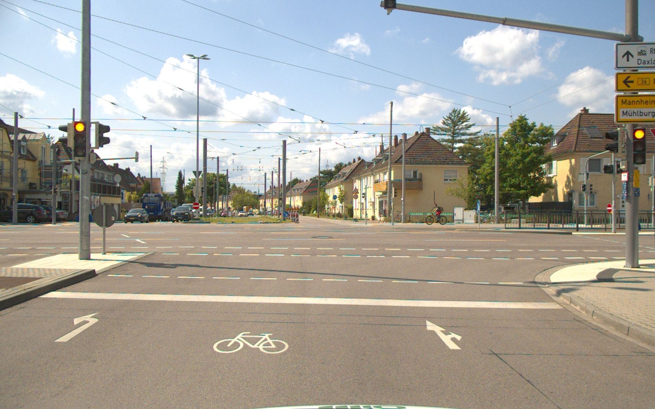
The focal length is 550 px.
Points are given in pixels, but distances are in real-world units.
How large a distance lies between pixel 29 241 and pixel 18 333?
15.0m

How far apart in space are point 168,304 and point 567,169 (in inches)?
1910

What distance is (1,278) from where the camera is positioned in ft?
30.9

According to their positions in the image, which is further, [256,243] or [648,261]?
[256,243]

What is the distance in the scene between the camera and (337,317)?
7.46 meters

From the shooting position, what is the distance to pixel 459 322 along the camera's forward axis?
738 centimetres

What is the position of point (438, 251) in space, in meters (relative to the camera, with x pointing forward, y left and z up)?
(16.60, -3.20, -1.44)

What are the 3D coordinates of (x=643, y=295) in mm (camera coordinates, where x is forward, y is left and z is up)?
(8832, -4977, -1445)

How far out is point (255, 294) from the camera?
913 centimetres

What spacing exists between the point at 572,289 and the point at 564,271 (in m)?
3.08

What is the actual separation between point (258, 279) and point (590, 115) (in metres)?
8.80

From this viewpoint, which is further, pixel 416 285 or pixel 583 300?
pixel 416 285

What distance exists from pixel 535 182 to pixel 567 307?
4422 centimetres

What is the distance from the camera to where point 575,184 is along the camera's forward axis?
48929mm

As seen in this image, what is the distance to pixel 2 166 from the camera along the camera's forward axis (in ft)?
180

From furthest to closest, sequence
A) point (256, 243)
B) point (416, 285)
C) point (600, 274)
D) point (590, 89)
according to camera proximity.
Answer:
point (256, 243) → point (590, 89) → point (600, 274) → point (416, 285)

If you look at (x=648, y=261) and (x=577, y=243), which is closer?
(x=648, y=261)

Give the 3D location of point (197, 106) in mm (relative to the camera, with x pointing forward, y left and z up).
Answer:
(49157, 12123, 8044)

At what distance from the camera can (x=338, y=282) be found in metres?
10.5

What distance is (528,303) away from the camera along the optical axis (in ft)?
29.1

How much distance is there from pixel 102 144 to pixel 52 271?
3.90 m

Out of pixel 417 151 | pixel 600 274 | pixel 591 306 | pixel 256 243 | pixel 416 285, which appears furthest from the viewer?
pixel 417 151

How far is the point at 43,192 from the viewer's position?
57.3 metres
